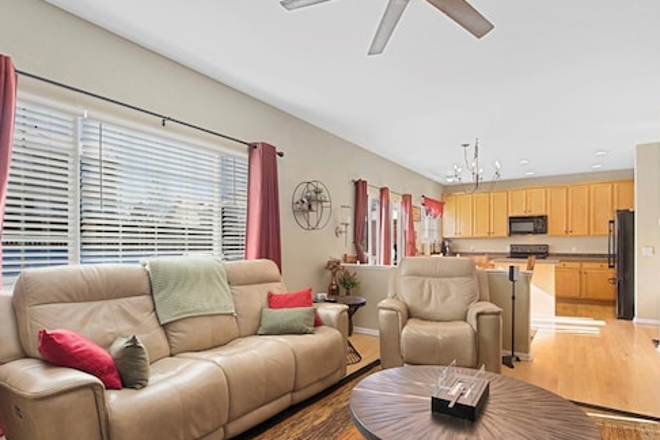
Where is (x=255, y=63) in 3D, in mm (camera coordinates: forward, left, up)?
(3329, 627, 1325)

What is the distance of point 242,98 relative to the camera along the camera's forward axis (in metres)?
3.98

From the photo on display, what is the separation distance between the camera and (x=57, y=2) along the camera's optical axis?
2.54m

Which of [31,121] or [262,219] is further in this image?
[262,219]

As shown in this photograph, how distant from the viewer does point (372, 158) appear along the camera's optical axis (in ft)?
21.0

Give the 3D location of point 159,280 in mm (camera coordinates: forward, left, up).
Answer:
(2707, 1194, -427)

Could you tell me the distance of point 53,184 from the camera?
2593 mm

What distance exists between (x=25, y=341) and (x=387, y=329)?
251cm

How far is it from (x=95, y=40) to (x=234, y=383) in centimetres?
255

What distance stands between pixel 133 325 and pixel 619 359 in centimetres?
446

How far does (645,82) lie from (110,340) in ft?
15.9

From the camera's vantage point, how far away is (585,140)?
5542 mm

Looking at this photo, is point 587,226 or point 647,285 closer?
point 647,285

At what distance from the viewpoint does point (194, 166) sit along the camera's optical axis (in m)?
3.58

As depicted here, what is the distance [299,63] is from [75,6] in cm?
158

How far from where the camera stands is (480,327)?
3.19 m

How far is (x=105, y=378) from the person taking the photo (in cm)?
189

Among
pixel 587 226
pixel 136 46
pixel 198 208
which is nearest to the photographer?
pixel 136 46

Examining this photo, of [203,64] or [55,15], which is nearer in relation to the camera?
[55,15]

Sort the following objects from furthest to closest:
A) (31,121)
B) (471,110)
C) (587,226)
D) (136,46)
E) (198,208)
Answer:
(587,226) → (471,110) → (198,208) → (136,46) → (31,121)

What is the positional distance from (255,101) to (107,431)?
3282 mm

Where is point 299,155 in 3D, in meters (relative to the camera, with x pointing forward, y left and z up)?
(4.72, 0.37, 0.78)

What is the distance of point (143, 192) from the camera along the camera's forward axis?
313cm
